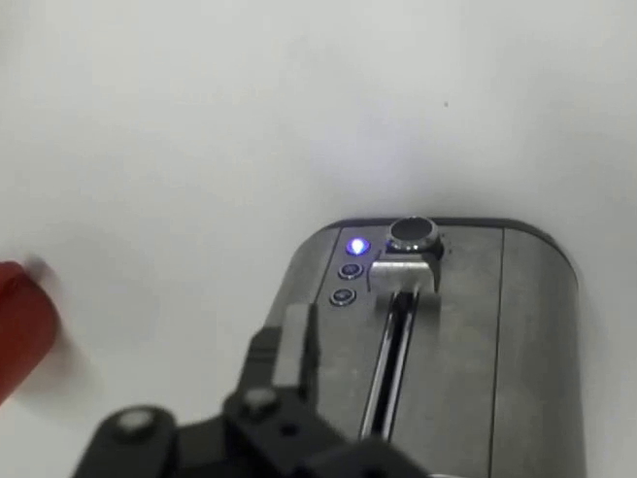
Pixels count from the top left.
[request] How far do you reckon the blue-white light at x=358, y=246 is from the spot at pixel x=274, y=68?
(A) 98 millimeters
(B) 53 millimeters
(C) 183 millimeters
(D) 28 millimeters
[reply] (A)
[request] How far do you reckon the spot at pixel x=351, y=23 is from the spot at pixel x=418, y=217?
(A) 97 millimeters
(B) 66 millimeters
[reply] (A)
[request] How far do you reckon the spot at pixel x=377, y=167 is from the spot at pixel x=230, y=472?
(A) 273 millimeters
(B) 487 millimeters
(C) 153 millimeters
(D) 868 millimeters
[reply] (A)
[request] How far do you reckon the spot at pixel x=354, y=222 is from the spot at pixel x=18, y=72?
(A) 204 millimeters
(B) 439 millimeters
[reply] (A)
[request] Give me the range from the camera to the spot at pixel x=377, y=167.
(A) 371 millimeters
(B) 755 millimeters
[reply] (A)
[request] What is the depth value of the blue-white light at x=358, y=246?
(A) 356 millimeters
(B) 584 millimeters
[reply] (A)
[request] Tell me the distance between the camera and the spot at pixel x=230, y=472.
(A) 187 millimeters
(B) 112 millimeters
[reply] (B)
